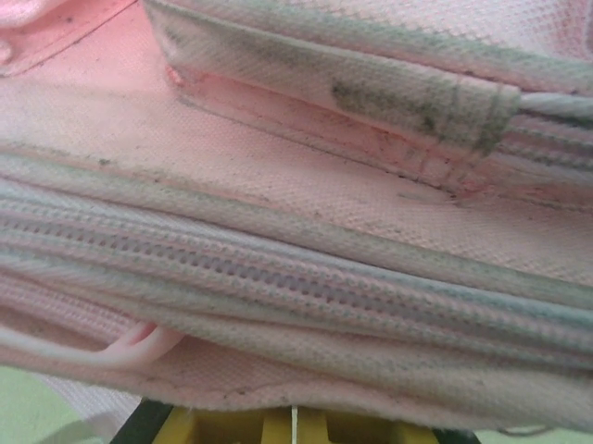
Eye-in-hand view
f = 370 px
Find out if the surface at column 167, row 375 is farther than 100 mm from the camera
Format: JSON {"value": false}
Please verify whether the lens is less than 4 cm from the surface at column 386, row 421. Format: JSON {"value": false}
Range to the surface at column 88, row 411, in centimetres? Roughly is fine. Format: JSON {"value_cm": 16}
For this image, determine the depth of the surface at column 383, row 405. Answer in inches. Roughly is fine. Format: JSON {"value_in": 2}
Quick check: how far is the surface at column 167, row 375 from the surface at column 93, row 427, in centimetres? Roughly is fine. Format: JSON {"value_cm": 13}
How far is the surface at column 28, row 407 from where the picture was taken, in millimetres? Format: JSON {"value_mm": 168}
